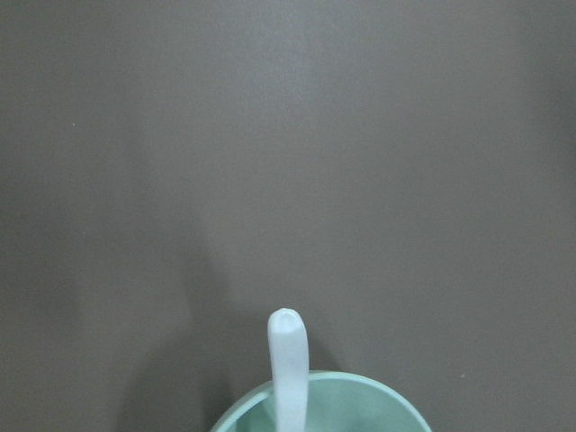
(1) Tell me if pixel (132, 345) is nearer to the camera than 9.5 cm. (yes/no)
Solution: no
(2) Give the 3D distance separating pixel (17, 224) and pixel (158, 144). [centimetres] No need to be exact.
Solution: Around 8 cm.
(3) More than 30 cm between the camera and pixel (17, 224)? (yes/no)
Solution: no
